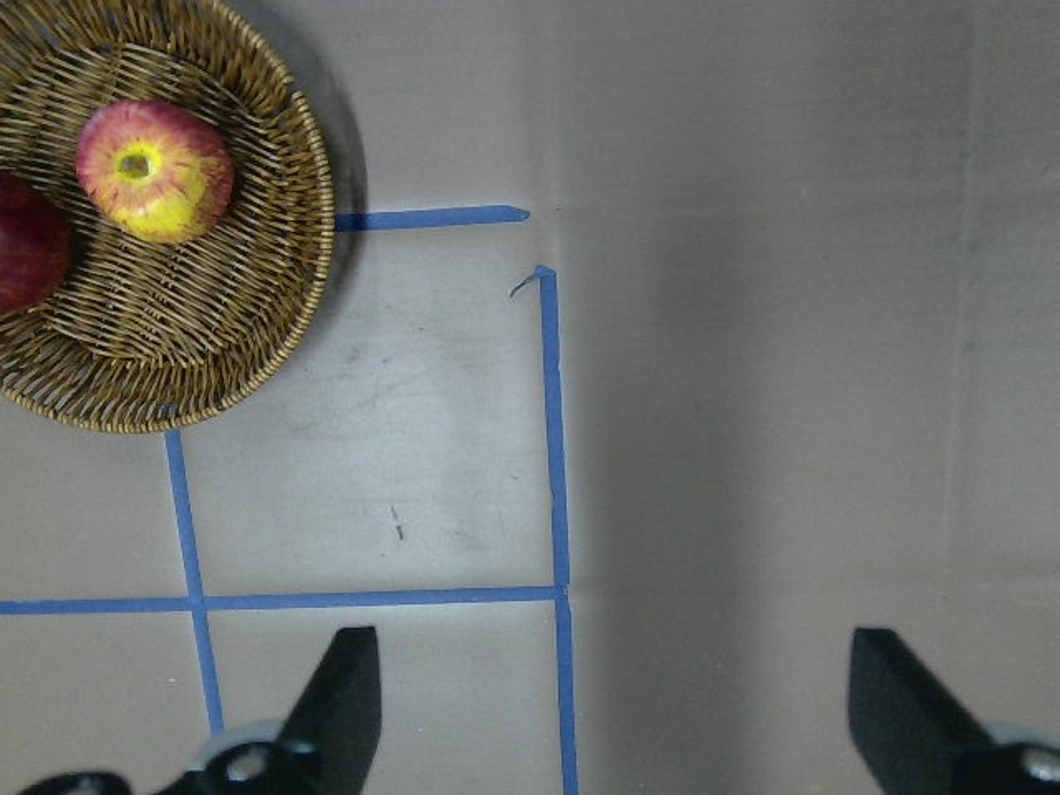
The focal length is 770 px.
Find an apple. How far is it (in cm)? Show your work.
Position in the image: (156, 173)
Endpoints: (118, 223), (191, 113)
Apparent span = √((191 - 118)² + (223 - 113)²) = 132 px
Physical span ≈ 6.6 cm
Distance = focal length × physical span / apparent span = 770 × 6.6 / 132 = 38.5 cm
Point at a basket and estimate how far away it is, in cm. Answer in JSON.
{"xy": [156, 335], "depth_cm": 45.3}
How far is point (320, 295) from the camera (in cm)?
41.2
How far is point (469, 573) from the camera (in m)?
0.483
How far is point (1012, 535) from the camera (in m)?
0.470
